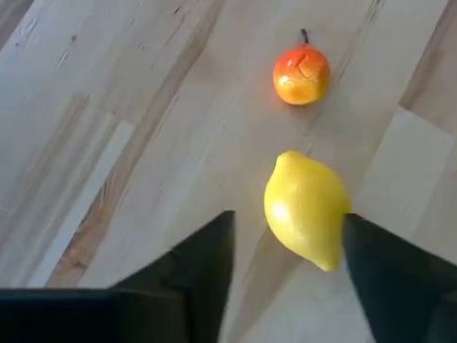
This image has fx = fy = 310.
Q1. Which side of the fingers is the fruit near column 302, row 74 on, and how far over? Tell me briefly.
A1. Best guess: 0.5 in right.

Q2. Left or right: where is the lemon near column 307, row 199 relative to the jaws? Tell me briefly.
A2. I'm going with right.

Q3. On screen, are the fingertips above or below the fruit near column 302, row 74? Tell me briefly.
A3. The fingertips appear below the fruit near column 302, row 74 in the image.

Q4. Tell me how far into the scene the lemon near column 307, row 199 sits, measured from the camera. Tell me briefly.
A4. About 5.8 in from the camera.

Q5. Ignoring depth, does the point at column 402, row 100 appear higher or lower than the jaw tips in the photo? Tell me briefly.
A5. In the photo, the point at column 402, row 100 appears higher than the jaw tips.

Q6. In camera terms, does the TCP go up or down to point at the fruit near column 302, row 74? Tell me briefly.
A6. I'd say up.

